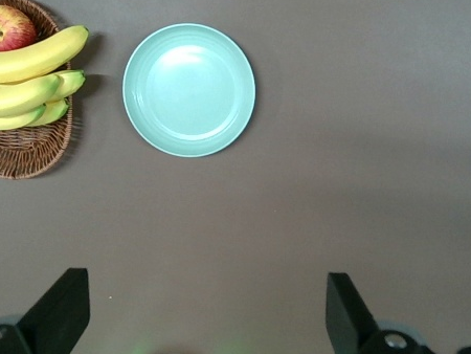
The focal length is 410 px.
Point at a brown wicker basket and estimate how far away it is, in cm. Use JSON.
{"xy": [19, 153], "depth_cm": 64.9}
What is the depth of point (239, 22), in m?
0.608
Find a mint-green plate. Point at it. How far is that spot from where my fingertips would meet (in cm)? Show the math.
Where the fingertips would meet: pixel (208, 295), depth ≈ 16.4 cm
Mint-green plate: pixel (189, 85), depth ≈ 62.4 cm
Forward = object depth - fingertip depth = 62.4 - 16.4 = 46.0 cm
Right of the fingertips ≈ -5.7 cm
Down from the fingertips ≈ -14.9 cm
Straight-line distance = sqrt(forward^2 + right^2 + down^2) = sqrt(46.0^2 + (-5.7)^2 + (-14.9)^2) = 48.7 cm
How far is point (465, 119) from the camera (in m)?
0.625
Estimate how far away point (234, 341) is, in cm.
71.1
